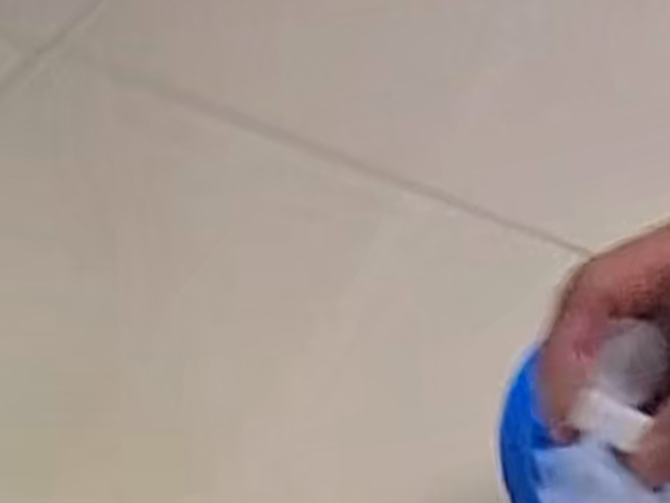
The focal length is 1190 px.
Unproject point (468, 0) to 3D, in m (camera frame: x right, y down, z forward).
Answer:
(0.107, -0.200, 0.935)

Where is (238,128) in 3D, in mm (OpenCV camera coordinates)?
(-57, -74, 716)

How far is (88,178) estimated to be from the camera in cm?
67.9

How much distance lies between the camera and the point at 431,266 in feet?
2.28

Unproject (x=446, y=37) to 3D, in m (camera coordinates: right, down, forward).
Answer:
(0.093, -0.176, 0.967)

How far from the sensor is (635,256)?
37.5 cm

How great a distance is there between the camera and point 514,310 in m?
0.70

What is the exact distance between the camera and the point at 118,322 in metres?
0.67

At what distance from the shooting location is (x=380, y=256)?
0.69 m

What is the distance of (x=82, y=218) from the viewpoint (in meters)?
0.67

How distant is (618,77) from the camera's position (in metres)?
1.07

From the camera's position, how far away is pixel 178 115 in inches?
28.15
